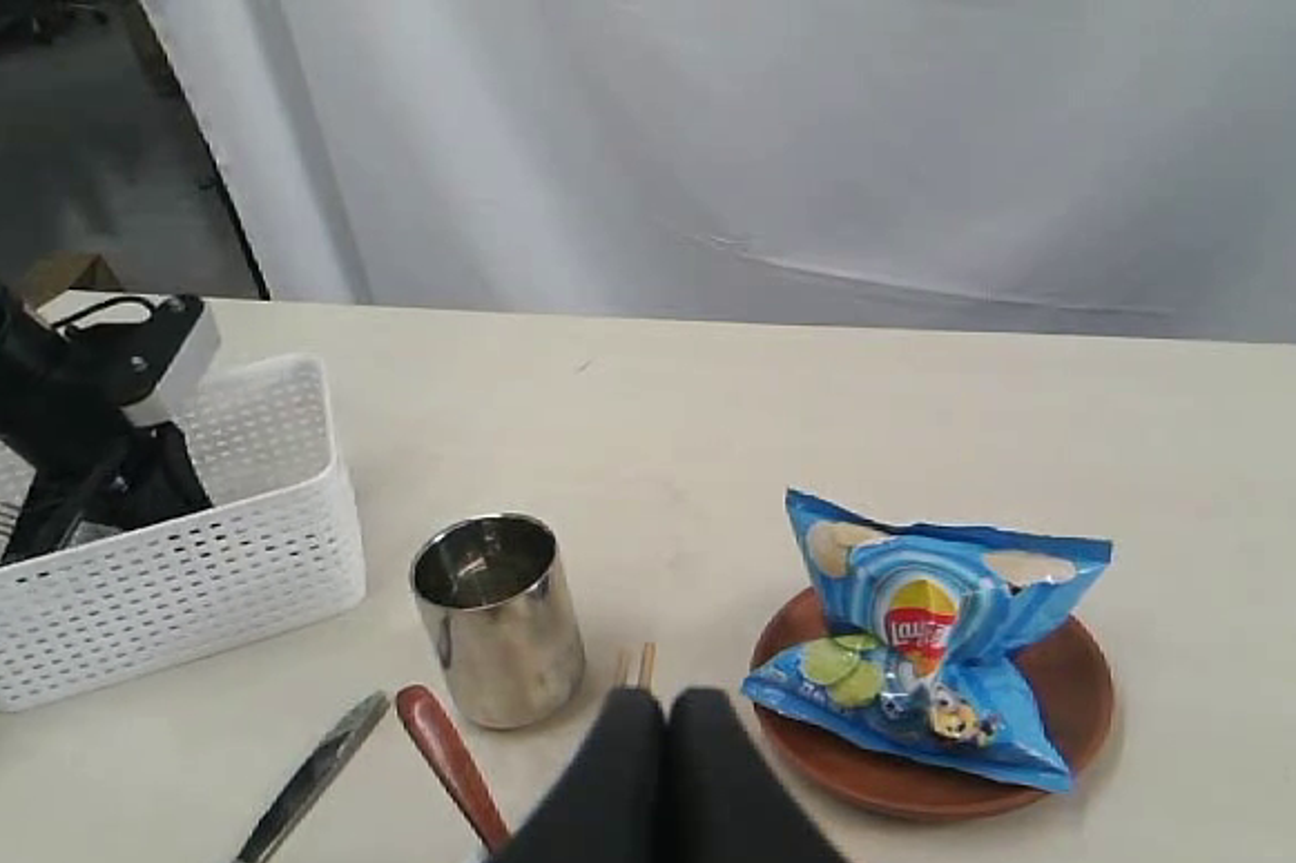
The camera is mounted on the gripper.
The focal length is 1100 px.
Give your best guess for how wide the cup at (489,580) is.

Just about 6.1 cm.

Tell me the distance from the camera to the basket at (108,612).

It's roughly 55.5 cm from the lens.

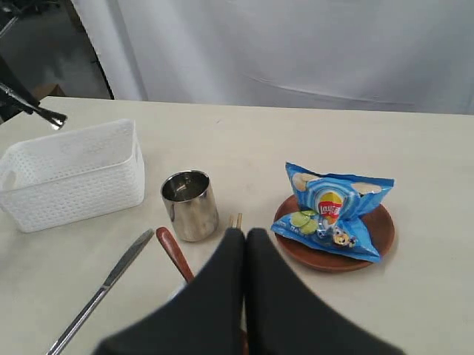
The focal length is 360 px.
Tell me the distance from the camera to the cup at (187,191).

It's roughly 52.3 cm from the lens.

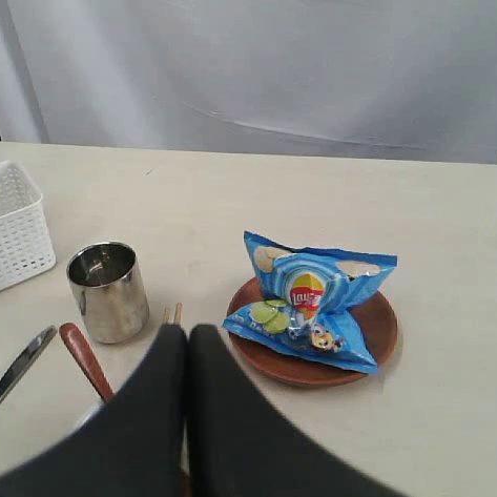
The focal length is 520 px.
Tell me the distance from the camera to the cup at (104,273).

It's roughly 52.4 cm from the lens.

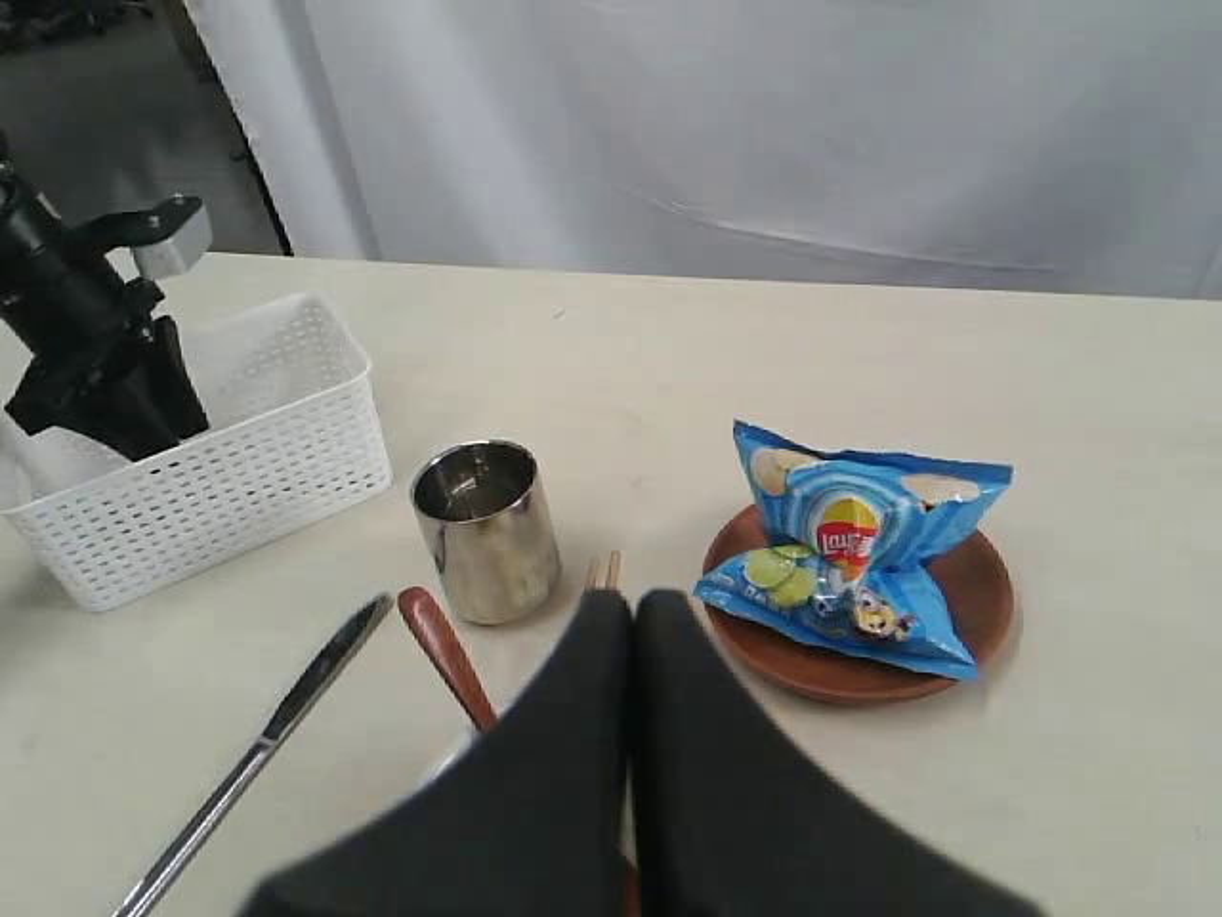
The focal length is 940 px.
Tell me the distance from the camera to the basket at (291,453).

It's roughly 56.1 cm from the lens.

